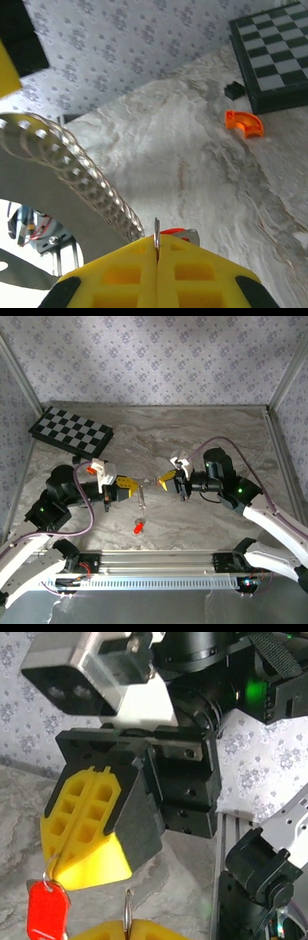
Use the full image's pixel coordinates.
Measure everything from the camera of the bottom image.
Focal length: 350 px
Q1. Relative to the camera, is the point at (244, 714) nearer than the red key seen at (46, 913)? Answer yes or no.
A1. No.

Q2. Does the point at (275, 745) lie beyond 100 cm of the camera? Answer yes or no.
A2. No.

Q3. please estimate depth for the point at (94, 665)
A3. Approx. 15.8 cm.

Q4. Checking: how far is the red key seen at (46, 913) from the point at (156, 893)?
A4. Approx. 39.6 cm.

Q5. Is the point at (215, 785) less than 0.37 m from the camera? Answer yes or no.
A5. Yes.

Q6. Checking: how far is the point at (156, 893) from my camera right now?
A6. Approx. 54.8 cm.

